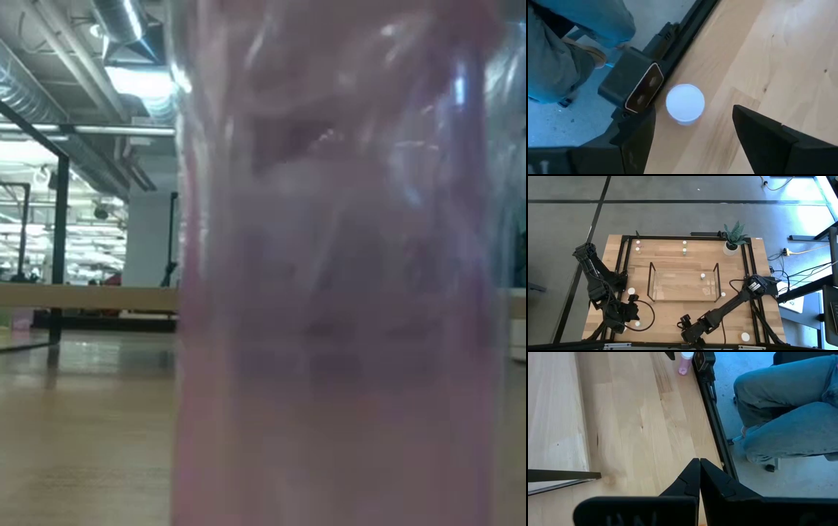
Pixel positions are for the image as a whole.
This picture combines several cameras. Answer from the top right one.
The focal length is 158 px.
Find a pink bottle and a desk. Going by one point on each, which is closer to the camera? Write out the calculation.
Pink bottle: pixel (685, 103), depth ≈ 10.7 cm
Desk: pixel (780, 53), depth ≈ 18.3 cm
Compare the depths: 10.7 < 18.3
Answer: pink bottle
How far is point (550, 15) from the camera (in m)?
0.516
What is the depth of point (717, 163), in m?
0.153
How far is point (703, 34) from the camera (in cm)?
19.2
